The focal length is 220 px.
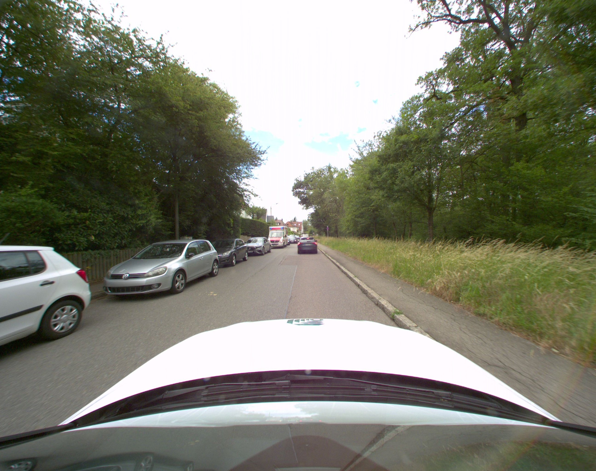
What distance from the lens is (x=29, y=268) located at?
12.9 feet

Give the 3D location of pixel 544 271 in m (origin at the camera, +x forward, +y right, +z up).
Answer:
(5.01, 5.44, -0.83)

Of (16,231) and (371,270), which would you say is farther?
(371,270)

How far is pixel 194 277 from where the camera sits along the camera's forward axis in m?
6.99

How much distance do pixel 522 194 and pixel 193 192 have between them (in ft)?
51.2

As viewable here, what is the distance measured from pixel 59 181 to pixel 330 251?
1721cm

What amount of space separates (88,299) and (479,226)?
14.7 metres

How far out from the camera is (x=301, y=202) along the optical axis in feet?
188

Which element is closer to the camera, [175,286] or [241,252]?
[175,286]

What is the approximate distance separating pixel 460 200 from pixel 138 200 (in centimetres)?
1499

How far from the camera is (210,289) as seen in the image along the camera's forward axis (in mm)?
6503

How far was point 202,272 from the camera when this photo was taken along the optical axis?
7.57m

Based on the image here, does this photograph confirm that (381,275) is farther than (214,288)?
Yes

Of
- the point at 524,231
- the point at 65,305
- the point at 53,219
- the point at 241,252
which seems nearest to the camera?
the point at 65,305

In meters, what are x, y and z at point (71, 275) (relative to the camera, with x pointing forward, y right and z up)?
(3.71, -3.84, -0.67)

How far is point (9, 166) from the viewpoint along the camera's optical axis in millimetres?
6050

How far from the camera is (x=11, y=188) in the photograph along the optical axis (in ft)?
20.3

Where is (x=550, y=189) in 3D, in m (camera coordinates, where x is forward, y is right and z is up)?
(8.63, 9.60, 1.72)

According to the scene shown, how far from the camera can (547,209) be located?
322 inches

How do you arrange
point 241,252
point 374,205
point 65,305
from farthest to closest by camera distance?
point 374,205
point 241,252
point 65,305

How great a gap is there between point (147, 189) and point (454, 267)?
11163mm

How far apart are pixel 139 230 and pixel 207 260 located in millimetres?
4122

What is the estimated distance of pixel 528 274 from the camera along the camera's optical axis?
17.0 ft
